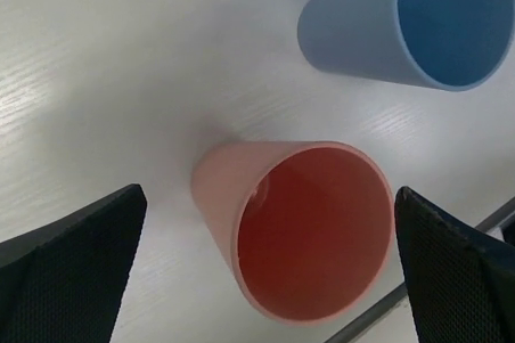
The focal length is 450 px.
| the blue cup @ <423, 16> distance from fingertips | 20.7 cm |
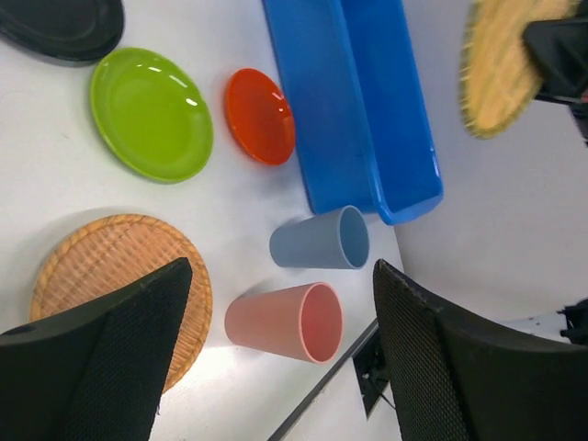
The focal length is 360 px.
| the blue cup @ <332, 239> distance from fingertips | 31.5 cm |
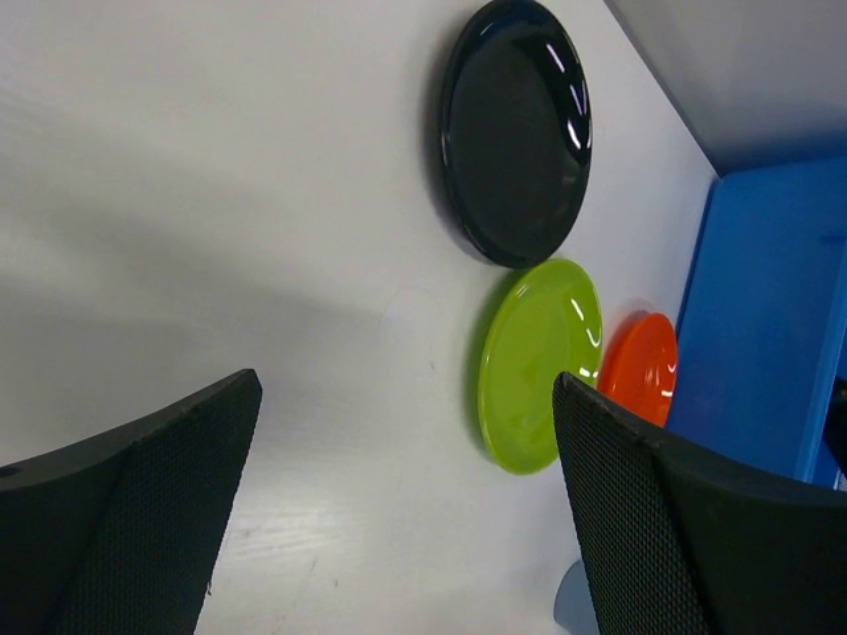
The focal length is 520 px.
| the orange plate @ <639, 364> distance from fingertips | 41.1 cm |
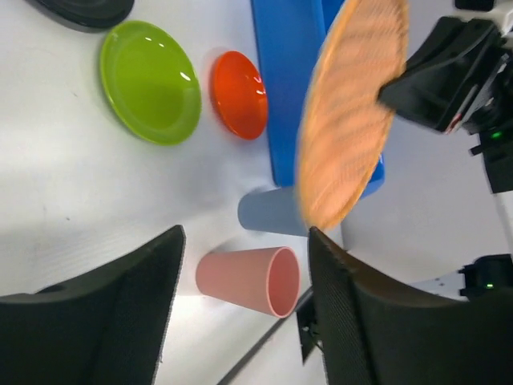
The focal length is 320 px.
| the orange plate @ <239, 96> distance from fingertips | 44.3 cm |
